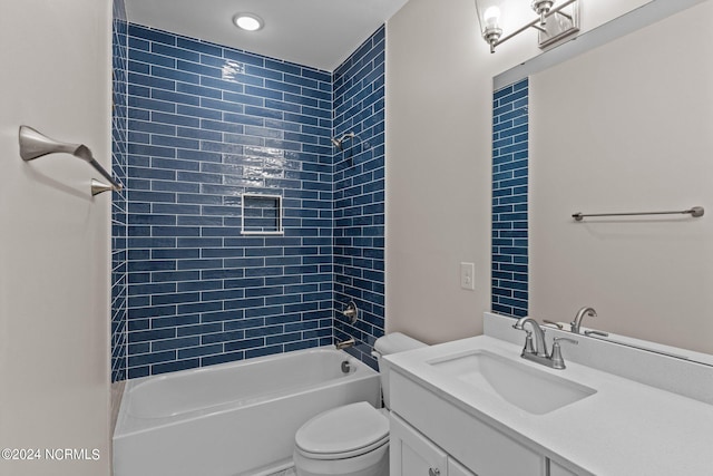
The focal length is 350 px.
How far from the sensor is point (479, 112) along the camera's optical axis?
1.60 m

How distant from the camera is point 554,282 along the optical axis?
129 centimetres

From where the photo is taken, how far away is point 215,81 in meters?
2.47

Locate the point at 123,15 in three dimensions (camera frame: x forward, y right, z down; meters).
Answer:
(1.99, -1.32, -1.26)

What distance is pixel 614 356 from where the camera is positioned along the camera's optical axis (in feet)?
3.57

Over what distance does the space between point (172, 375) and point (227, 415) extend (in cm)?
72

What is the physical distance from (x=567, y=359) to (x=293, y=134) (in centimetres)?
231

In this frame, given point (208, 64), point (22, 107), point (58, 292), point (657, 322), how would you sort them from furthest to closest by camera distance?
point (208, 64), point (657, 322), point (58, 292), point (22, 107)

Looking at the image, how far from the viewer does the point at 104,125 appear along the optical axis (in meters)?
1.17

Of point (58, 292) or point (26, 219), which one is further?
point (58, 292)

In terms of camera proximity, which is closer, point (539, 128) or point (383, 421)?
point (539, 128)

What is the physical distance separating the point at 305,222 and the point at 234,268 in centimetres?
64

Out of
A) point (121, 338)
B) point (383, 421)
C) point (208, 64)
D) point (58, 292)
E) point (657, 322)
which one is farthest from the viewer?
point (208, 64)

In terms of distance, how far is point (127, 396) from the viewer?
6.64 feet

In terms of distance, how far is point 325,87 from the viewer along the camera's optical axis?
114 inches

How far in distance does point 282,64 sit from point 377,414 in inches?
98.6

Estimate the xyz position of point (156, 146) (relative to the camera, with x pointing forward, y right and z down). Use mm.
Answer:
(2293, -1308, -597)

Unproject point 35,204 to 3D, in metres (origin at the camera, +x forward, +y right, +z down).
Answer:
(0.51, -0.47, -0.05)

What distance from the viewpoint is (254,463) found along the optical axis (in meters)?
1.87

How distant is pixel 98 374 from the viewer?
1.02 metres

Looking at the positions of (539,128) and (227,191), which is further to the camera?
(227,191)

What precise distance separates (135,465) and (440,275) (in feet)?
5.62

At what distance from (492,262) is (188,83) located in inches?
89.0
